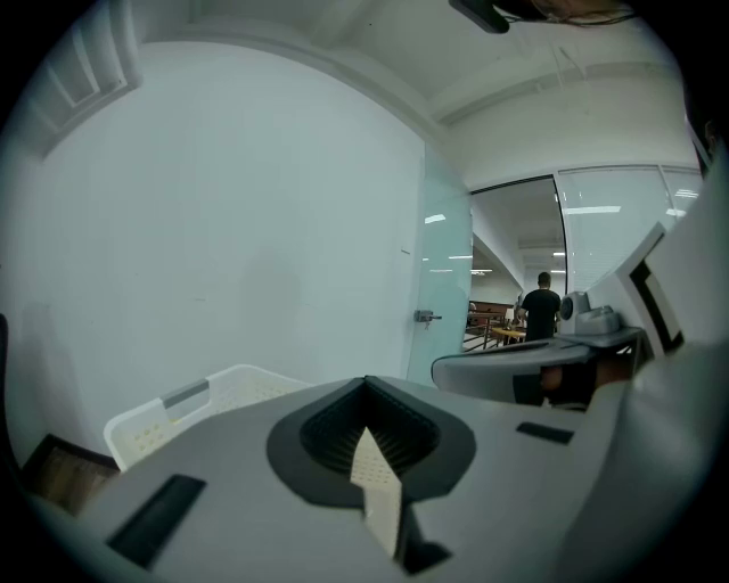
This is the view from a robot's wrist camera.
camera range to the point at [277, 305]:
67.5 centimetres
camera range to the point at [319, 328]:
79.4 centimetres
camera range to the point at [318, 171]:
71.2 centimetres
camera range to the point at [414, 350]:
107.1 centimetres
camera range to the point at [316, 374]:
79.4 centimetres
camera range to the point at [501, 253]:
290.9 centimetres
